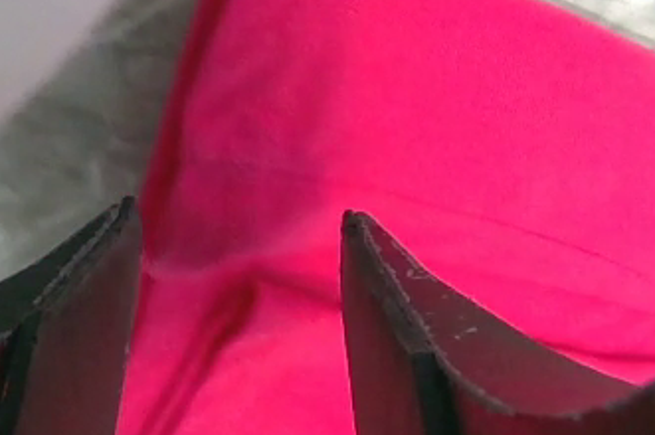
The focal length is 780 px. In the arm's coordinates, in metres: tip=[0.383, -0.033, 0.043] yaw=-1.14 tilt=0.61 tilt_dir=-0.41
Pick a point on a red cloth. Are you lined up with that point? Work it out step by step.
Red cloth: at (640, 212)
Spot straight below the gripper: (187, 161)
Offset right in the picture ≈ 0.158 m
Offset up in the picture ≈ -0.057 m
Picture right, in the arm's axes = (cos(yaw), sin(yaw)) = (cos(-1.14), sin(-1.14)) = (0.418, -0.909)
Picture up, in the arm's axes = (-sin(yaw), cos(yaw)) = (0.909, 0.418)
Move = offset right × picture right + offset up × picture up = 0.158 × (0.418, -0.909) + (-0.057) × (0.909, 0.418) = (0.014, -0.167) m
Target = tip + move = (0.383, -0.033) + (0.014, -0.167) = (0.397, -0.200) m
Length of the move = √(0.014² + (-0.167)²) = 0.168 m
Lined up (within 0.02 m)? 0.168 ≥ 0.02, so no
